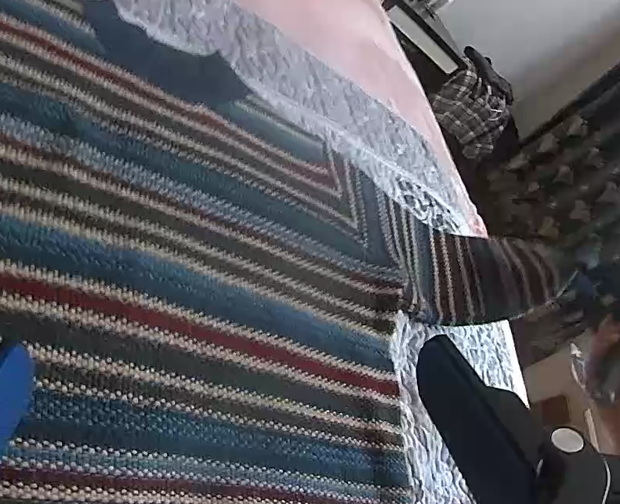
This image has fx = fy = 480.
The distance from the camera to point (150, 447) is twenty-four centimetres.
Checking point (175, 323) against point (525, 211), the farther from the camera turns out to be point (525, 211).
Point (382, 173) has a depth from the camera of sixty-five centimetres.
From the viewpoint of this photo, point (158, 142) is thirty-five centimetres away.
